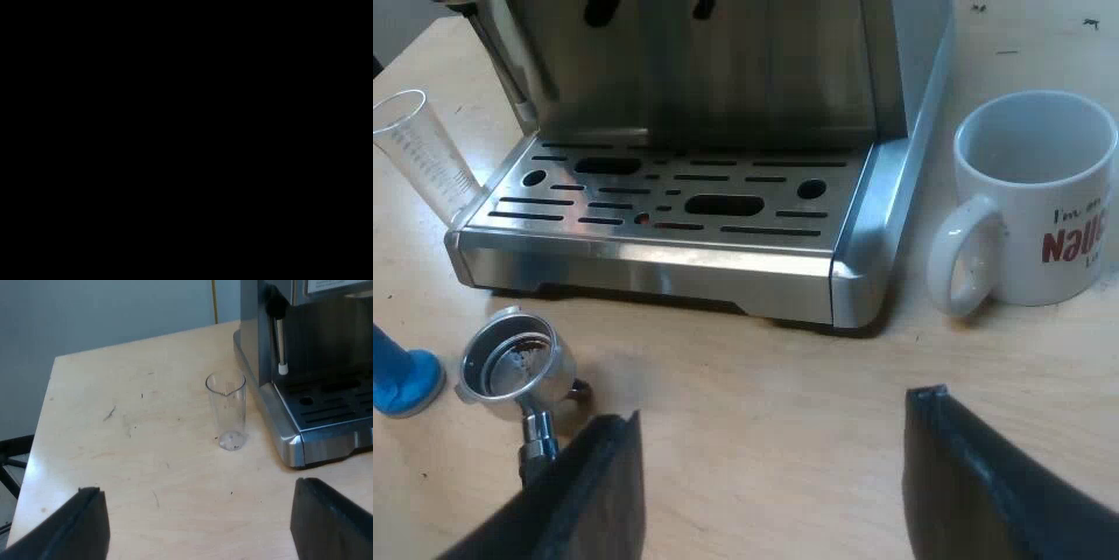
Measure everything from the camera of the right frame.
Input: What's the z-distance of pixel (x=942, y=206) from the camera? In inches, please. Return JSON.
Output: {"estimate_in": 19.5}
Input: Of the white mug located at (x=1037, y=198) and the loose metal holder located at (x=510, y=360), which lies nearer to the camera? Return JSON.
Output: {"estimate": "white mug"}
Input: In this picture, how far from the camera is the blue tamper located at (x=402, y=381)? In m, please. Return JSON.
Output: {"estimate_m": 0.479}
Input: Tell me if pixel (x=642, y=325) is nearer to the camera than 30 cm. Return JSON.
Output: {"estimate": false}
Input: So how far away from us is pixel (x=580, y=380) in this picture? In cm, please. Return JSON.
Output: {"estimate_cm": 46.8}
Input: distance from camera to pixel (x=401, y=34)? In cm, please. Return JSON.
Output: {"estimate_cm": 128.5}
